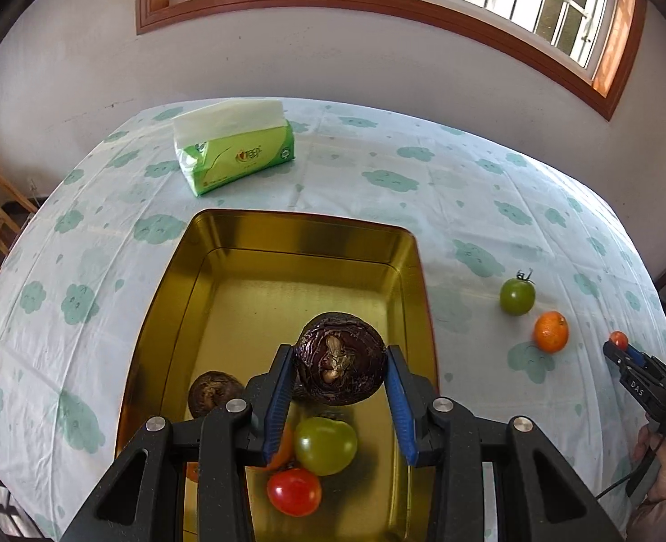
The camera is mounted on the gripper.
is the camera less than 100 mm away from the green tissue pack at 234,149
no
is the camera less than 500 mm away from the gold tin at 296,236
yes
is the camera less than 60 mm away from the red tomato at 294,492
no
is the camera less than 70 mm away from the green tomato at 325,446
no
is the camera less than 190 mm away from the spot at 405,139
no
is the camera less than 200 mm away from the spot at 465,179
no
